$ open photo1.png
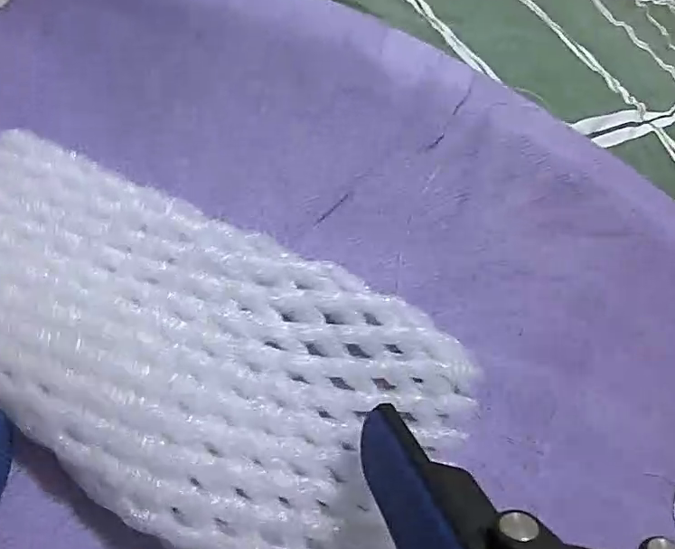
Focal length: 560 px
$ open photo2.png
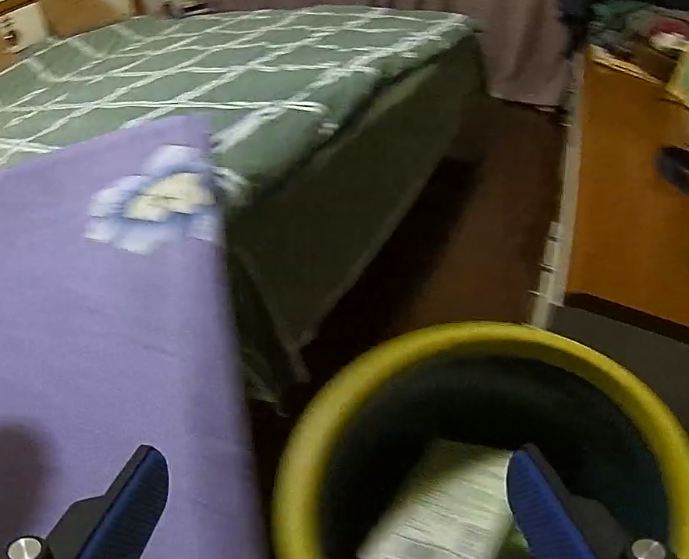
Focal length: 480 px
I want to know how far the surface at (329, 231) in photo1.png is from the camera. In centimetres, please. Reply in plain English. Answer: From the lens, the surface at (329, 231) in photo1.png is about 16.0cm away.
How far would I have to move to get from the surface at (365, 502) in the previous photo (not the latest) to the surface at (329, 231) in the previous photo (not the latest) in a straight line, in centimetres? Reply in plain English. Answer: distance from the surface at (365, 502) in the previous photo (not the latest) to the surface at (329, 231) in the previous photo (not the latest) is roughly 7.7cm
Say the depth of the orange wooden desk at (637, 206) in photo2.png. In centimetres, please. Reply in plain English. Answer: The camera's distance to the orange wooden desk at (637, 206) in photo2.png comes out to 64.8cm.
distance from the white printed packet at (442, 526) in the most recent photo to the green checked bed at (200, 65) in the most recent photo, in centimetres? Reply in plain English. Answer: Between the white printed packet at (442, 526) in the most recent photo and the green checked bed at (200, 65) in the most recent photo, the distance is 147.3cm.
